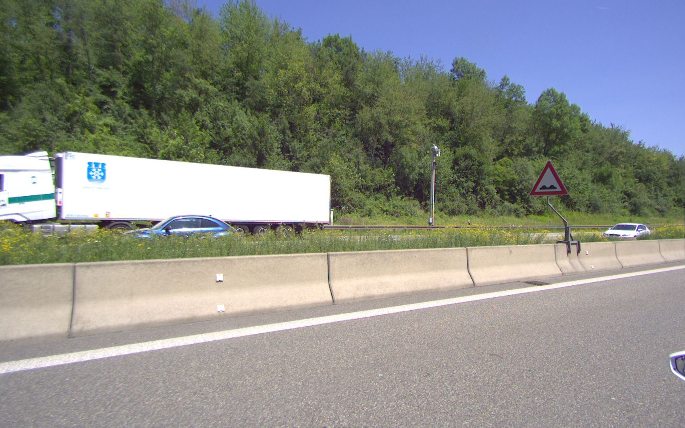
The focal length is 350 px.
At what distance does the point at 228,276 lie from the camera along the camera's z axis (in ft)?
17.1

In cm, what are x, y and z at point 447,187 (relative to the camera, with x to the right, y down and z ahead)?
(1404, -376, 4798)

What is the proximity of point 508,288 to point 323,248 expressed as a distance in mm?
4053

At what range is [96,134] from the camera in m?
26.7

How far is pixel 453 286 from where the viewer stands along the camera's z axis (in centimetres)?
742

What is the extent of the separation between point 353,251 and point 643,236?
15.7 meters

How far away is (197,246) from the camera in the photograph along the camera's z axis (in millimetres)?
5776

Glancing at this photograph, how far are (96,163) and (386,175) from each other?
31.0 metres

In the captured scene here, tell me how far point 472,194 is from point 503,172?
10341mm

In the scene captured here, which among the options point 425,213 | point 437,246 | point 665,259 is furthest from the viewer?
point 425,213

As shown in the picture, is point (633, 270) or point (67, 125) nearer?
point (633, 270)

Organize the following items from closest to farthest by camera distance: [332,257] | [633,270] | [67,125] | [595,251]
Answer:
[332,257]
[633,270]
[595,251]
[67,125]

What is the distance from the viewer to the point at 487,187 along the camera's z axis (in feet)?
167

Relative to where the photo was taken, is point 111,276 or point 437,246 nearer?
point 111,276

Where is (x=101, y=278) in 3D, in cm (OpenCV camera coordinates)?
(-305, 74, 440)

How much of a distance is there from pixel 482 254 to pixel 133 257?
6977 mm

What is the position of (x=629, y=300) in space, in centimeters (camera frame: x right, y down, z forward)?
(534, 152, 659)

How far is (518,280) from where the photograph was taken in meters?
8.37

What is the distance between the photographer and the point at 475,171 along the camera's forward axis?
50.7 metres

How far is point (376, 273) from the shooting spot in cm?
656

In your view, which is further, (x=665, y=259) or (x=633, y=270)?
(x=665, y=259)

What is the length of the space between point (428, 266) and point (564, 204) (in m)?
69.2

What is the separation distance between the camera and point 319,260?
6002 mm
